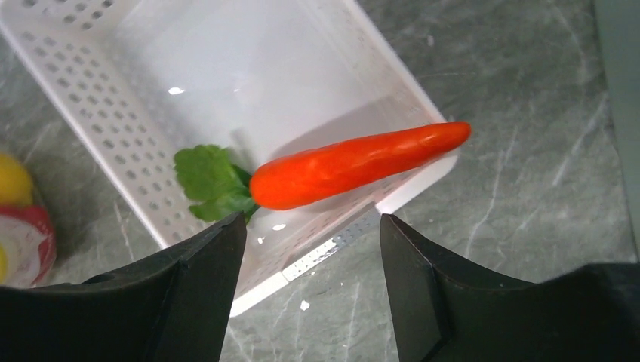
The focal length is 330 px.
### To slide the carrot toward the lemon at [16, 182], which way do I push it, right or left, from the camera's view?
left

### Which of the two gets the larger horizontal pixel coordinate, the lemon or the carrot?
the carrot

